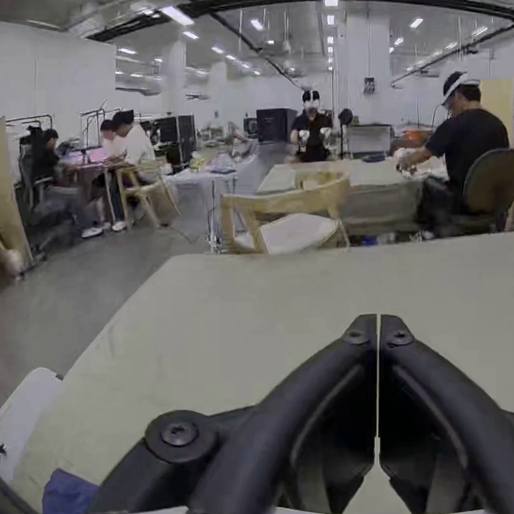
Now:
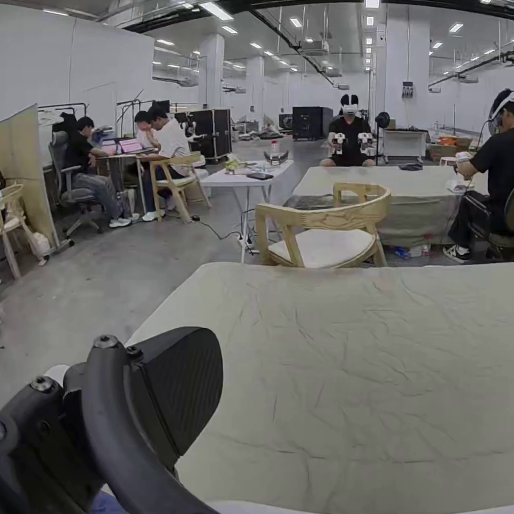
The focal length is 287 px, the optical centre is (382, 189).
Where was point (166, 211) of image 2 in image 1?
[135, 219]
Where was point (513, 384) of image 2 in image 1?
[475, 343]
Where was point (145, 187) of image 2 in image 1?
[113, 196]
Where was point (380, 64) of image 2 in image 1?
[342, 62]
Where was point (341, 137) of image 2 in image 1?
[306, 135]
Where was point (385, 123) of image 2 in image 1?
[349, 120]
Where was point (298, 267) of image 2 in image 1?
[262, 253]
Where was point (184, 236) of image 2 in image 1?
[155, 243]
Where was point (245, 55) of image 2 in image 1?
[207, 60]
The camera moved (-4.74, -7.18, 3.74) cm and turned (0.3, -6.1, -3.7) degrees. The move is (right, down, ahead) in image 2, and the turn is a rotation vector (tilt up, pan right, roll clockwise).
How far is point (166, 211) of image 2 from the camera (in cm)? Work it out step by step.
In image 1: (135, 219)
Lens distortion: too large to triangulate
Estimated depth ≈ 276.7 cm
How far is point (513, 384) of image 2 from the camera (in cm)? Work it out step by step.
In image 1: (475, 343)
Lens distortion: too large to triangulate
Estimated depth ≈ 51.5 cm
